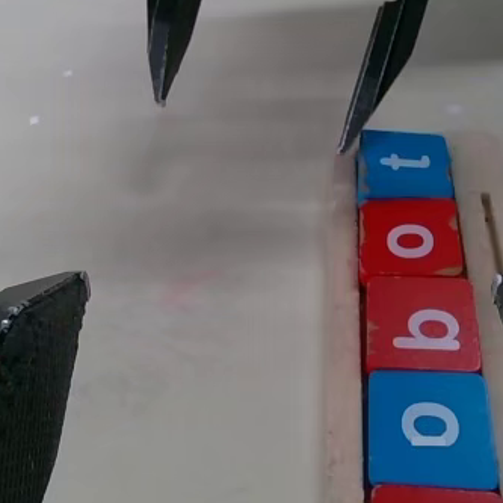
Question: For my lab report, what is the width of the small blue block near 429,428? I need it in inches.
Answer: ~1.2 inches

